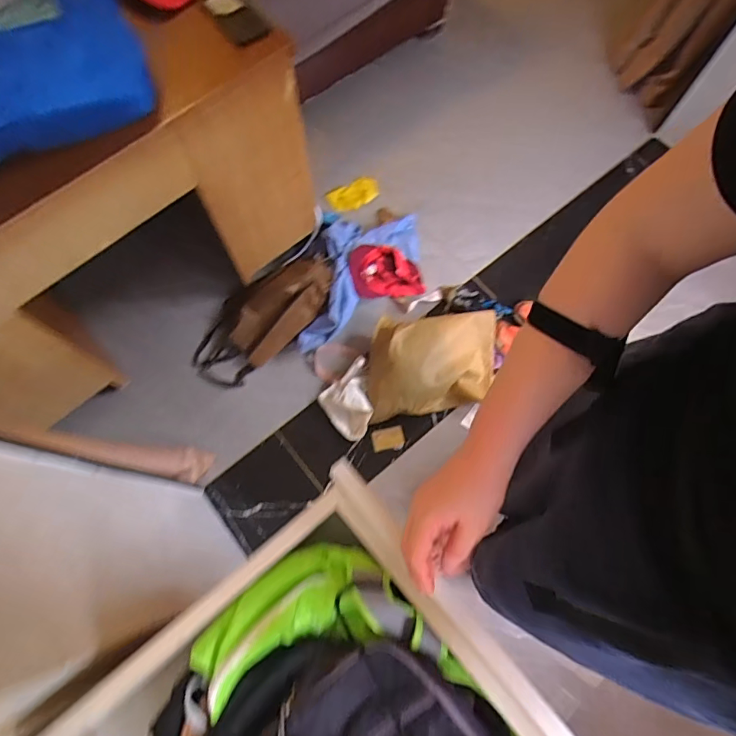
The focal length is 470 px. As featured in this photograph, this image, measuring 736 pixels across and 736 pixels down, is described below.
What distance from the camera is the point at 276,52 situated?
3.222 feet

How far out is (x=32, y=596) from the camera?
470 millimetres

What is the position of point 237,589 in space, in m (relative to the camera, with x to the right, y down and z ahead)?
(-0.142, 0.241, 0.514)

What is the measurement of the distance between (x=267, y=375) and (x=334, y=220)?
1.849 ft

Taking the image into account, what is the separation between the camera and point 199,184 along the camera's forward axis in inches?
41.56

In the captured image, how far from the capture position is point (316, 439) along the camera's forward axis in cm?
138.7

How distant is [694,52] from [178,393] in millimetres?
2060

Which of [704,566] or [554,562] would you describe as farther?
[554,562]

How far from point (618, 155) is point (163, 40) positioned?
1816 millimetres

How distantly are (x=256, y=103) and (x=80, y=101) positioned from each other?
0.354m

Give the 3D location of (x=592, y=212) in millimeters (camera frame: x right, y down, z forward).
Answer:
(782, -542, 1643)

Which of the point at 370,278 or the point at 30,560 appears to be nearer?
the point at 30,560

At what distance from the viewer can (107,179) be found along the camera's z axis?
3.060 feet

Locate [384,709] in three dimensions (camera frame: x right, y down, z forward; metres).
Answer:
(0.019, 0.375, 0.519)

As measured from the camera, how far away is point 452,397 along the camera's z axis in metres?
1.411

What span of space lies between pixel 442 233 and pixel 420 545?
1.395 m

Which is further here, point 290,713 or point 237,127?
point 237,127

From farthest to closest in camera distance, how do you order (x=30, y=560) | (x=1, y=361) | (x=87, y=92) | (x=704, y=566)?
1. (x=1, y=361)
2. (x=87, y=92)
3. (x=30, y=560)
4. (x=704, y=566)

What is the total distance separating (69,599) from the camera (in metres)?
0.511

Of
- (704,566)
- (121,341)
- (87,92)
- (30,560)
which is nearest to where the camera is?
(704,566)

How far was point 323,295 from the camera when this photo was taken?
140.8cm

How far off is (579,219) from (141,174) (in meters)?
1.364

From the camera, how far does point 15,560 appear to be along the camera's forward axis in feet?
1.583
